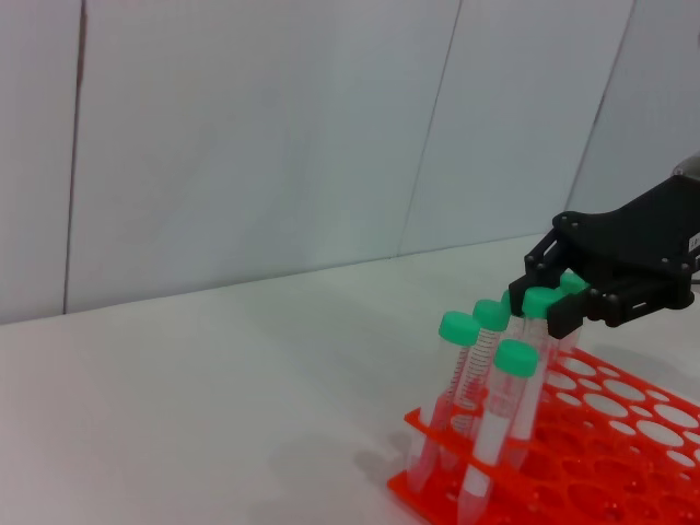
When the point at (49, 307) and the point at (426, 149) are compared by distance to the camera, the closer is the point at (49, 307).
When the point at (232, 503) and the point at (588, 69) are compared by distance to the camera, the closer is the point at (232, 503).
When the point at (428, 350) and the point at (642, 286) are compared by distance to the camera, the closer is the point at (642, 286).
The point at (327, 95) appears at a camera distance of 612 mm.
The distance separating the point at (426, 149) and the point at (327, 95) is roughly 170 mm.
